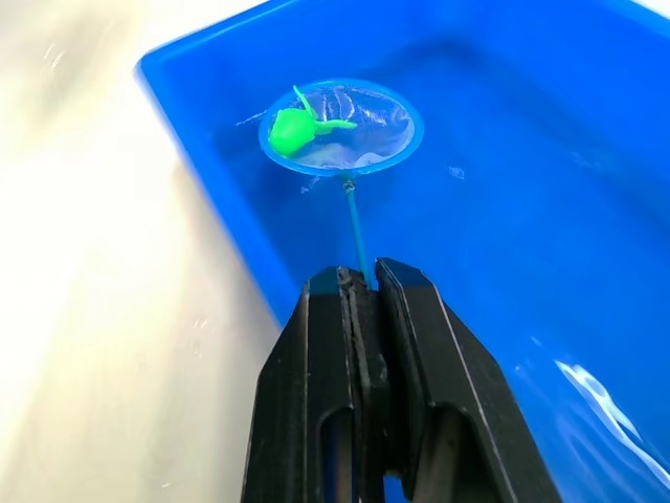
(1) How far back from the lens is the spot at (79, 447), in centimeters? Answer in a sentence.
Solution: The spot at (79, 447) sits 17.0 centimeters from the camera.
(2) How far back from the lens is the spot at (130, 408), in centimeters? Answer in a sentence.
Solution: The spot at (130, 408) sits 17.5 centimeters from the camera.
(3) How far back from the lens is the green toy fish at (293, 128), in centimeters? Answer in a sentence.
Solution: The green toy fish at (293, 128) sits 18.0 centimeters from the camera.
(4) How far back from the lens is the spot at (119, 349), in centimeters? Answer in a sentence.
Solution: The spot at (119, 349) sits 18.8 centimeters from the camera.
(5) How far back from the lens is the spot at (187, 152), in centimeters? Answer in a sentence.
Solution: The spot at (187, 152) sits 16.8 centimeters from the camera.
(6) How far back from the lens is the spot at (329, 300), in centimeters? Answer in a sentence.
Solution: The spot at (329, 300) sits 7.2 centimeters from the camera.
